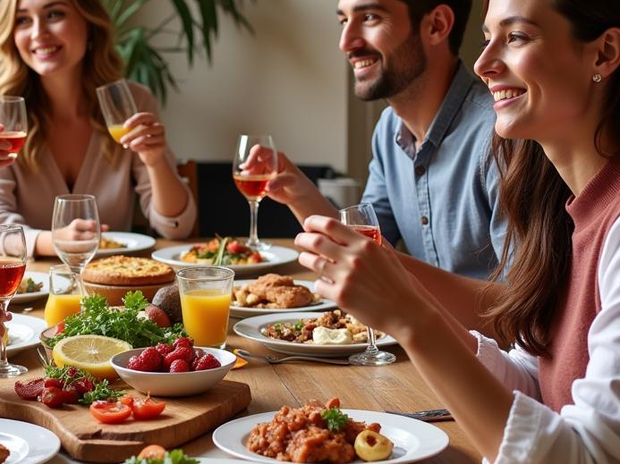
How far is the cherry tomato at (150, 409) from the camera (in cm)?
147.9
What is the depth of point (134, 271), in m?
2.262
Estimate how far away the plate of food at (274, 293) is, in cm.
224.0
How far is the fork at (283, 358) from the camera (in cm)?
191.2
